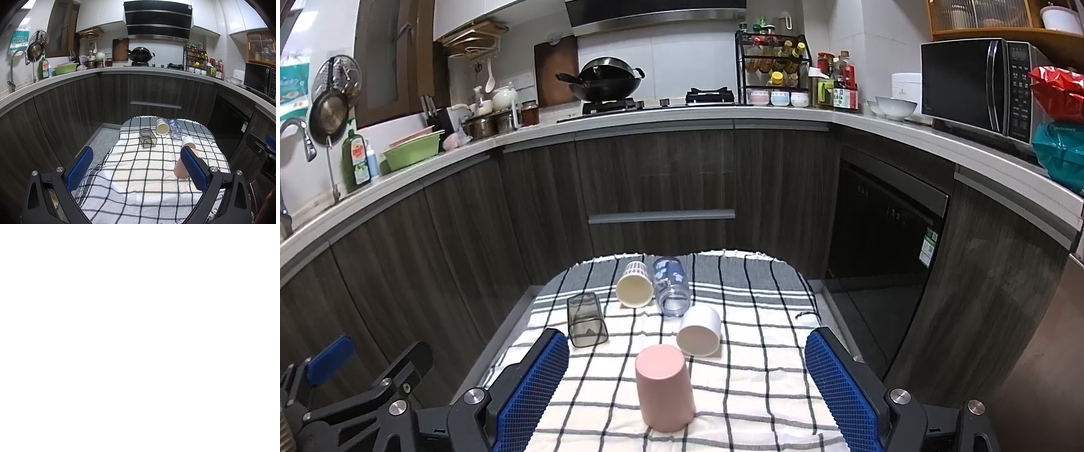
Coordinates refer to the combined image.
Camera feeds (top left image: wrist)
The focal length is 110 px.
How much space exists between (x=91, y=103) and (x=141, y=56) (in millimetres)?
810

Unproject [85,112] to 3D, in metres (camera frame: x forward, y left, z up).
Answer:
(0.983, 0.522, 0.050)

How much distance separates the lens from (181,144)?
19.97 inches

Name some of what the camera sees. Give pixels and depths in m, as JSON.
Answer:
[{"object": "pink cup", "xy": [180, 170], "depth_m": 0.321}]

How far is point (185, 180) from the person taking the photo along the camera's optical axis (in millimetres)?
317

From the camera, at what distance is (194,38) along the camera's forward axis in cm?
109.4

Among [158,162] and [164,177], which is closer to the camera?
[164,177]

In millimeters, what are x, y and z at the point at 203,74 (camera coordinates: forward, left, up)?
(1129, -889, 569)

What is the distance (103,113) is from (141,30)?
1308 millimetres

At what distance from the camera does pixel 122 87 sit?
3.784 ft

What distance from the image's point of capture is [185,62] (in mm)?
1257

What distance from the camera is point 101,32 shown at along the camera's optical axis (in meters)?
1.168

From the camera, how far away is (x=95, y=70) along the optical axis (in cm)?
99.9

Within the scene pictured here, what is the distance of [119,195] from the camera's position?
0.866 ft

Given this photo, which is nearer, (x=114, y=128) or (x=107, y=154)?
(x=107, y=154)

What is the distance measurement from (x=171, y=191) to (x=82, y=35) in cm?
191.0

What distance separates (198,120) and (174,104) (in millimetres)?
389

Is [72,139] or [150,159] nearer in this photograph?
[150,159]
